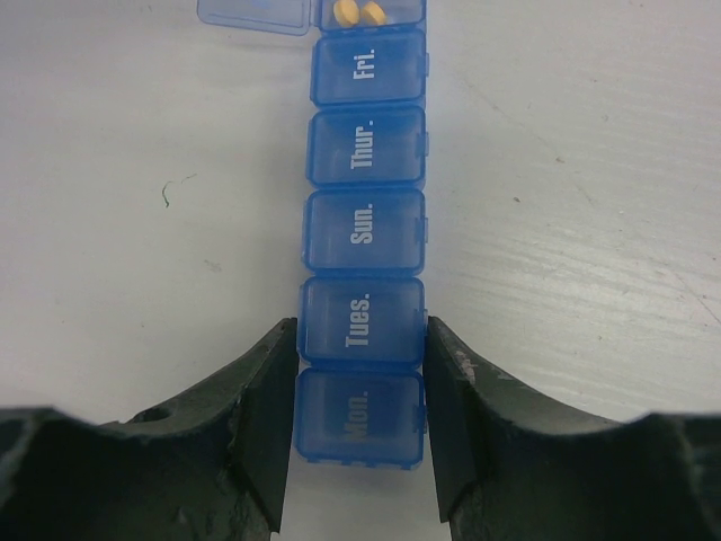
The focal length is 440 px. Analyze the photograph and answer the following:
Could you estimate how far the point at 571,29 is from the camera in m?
0.164

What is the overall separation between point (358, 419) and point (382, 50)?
0.122m

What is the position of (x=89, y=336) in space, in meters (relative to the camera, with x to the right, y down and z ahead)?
(-0.111, 0.027, 0.174)

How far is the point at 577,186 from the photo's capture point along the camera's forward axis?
0.155 metres

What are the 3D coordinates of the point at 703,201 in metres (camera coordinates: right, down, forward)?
(0.114, -0.023, 0.148)

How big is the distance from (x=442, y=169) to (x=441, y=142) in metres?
0.011

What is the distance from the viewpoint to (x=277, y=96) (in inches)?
7.04

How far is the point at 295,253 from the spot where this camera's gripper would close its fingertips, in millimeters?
40

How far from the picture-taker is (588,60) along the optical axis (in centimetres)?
16.2

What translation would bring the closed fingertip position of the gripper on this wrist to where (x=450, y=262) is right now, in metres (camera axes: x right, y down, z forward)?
(0.032, -0.022, 0.008)

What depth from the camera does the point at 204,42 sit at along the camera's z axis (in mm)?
188

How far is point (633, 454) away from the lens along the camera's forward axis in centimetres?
3.7

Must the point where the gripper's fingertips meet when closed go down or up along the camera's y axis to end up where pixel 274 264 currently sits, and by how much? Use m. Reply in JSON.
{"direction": "up", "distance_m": 0.021}

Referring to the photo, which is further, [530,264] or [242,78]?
[242,78]

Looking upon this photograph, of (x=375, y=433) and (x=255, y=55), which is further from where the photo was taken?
(x=255, y=55)

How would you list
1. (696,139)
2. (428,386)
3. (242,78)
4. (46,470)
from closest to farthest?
1. (46,470)
2. (428,386)
3. (696,139)
4. (242,78)

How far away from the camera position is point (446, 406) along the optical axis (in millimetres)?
101

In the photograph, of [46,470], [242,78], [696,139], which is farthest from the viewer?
[242,78]

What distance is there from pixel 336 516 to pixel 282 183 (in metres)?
0.123

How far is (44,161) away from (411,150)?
16.4 centimetres

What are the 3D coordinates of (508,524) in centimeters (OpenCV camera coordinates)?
(2.1, 3.9, 6.6)

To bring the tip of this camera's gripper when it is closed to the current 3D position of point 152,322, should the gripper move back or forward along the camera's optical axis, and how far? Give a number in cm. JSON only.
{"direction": "forward", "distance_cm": 2.2}

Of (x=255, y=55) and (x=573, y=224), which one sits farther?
(x=255, y=55)

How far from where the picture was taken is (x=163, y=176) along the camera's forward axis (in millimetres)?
181

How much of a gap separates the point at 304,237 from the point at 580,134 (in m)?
0.106

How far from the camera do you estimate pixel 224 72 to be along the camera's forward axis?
184mm

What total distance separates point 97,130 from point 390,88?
0.434ft
